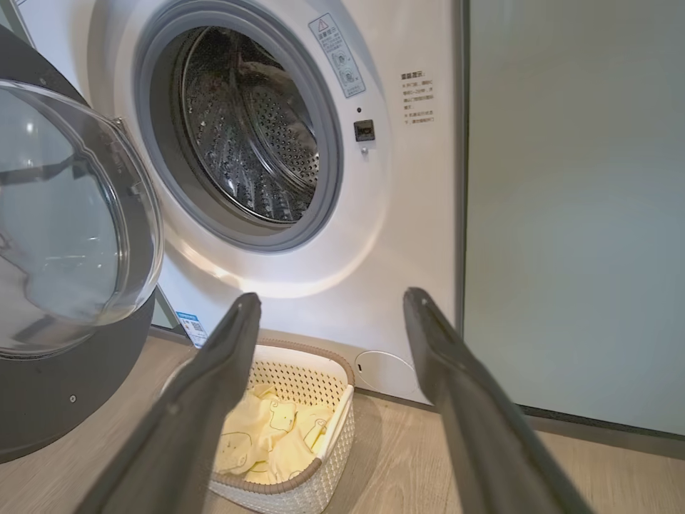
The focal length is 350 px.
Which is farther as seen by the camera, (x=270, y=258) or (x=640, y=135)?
(x=270, y=258)

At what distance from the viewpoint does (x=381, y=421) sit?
0.613 metres

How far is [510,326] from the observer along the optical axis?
0.442 m

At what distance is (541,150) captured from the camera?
1.052ft

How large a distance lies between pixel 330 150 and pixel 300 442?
1.351ft

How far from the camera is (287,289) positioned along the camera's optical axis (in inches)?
22.97

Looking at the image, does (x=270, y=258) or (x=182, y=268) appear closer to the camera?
(x=270, y=258)

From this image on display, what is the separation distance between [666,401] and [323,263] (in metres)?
0.469

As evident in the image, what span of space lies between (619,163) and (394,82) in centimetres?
21.2

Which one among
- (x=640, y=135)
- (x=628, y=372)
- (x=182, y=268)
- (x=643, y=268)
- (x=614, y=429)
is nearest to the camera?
(x=640, y=135)

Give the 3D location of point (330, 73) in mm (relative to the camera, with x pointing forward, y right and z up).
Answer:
(368, -13, 194)

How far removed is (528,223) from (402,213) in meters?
0.132

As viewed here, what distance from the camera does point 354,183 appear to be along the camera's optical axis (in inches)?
16.96

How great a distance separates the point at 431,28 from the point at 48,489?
949 mm

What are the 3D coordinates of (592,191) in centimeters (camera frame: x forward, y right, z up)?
(32.3, 23.1, 6.0)

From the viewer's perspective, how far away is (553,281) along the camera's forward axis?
0.386m

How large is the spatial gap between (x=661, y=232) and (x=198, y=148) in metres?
0.611

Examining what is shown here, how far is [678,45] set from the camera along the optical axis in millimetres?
247

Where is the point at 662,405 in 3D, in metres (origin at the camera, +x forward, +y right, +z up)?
(0.424, 0.395, -0.184)

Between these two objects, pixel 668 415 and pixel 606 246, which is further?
pixel 668 415

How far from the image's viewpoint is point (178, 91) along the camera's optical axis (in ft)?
1.674

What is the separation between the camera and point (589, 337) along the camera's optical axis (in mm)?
409

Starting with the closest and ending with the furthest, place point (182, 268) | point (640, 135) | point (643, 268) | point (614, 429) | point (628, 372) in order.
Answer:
point (640, 135) → point (643, 268) → point (628, 372) → point (614, 429) → point (182, 268)
